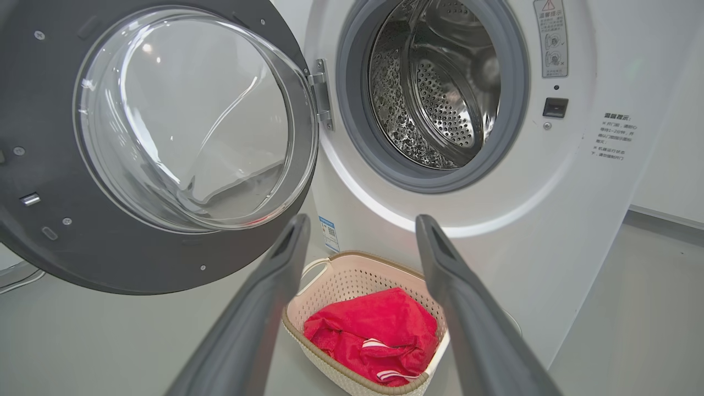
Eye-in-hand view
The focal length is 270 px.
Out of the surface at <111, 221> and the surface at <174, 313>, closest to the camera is the surface at <111, 221>.
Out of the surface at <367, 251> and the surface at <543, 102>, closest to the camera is the surface at <543, 102>.
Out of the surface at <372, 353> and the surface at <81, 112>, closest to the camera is the surface at <81, 112>.
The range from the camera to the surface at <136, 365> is 559mm.
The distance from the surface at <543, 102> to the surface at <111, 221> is 492mm.
